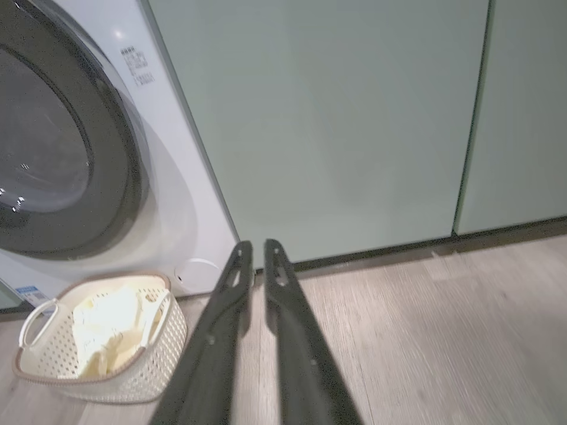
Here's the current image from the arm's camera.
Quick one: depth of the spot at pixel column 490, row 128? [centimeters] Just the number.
46.1

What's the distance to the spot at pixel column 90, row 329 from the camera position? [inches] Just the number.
18.5

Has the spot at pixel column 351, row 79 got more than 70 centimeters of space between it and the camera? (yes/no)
no

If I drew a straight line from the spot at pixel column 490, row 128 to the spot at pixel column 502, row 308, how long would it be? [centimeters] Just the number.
33.1

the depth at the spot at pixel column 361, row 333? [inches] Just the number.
22.0

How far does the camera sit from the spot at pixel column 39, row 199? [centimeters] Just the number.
51.3

